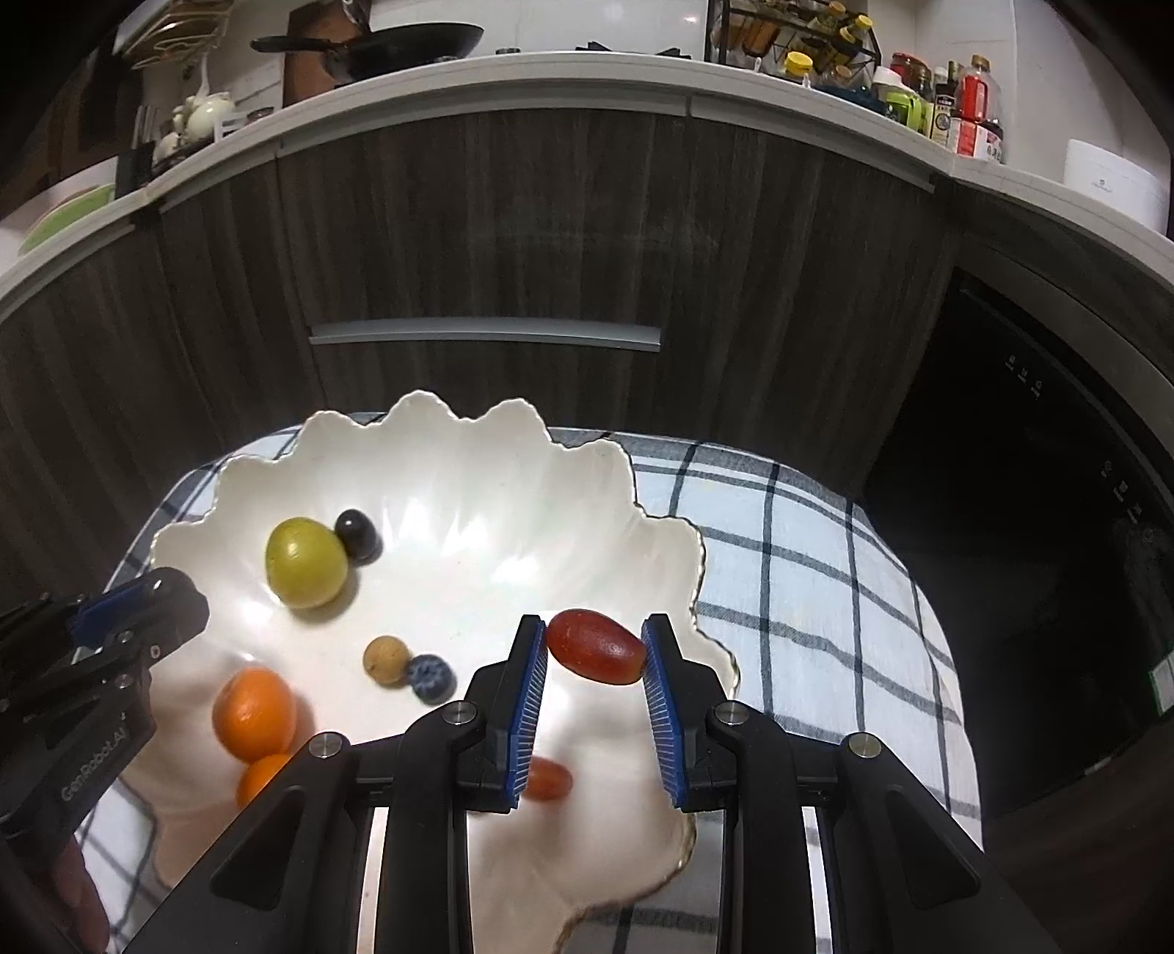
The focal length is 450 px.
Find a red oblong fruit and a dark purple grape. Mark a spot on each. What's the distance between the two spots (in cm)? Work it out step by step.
Red oblong fruit: pixel (585, 641), depth ≈ 10.9 cm
Dark purple grape: pixel (352, 528), depth ≈ 22.2 cm
Gap in the image plane ≈ 13.1 cm
Depth gap = 22.2 - 10.9 = 11.3 cm
Total distance = sqrt(gap in the image plane^2 + depth gap^2) = sqrt(13.1^2 + 11.3^2) = 17.3 cm
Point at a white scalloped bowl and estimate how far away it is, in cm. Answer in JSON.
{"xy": [495, 521], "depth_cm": 24.5}
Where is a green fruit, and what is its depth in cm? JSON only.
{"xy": [303, 551], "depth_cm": 18.7}
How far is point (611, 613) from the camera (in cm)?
20.1
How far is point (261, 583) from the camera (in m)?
0.205
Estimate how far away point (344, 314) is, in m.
0.596
